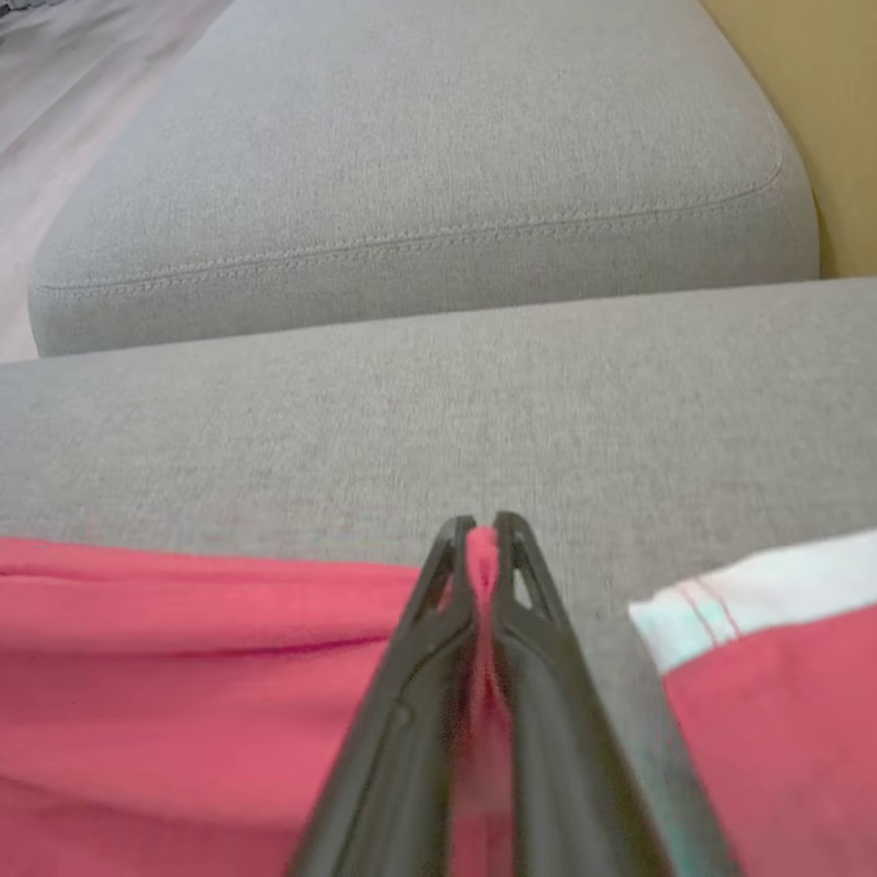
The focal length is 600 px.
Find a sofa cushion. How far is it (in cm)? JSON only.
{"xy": [392, 156], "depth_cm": 37.6}
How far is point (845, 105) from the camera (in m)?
0.35
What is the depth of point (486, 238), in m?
0.35
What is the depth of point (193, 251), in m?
0.38
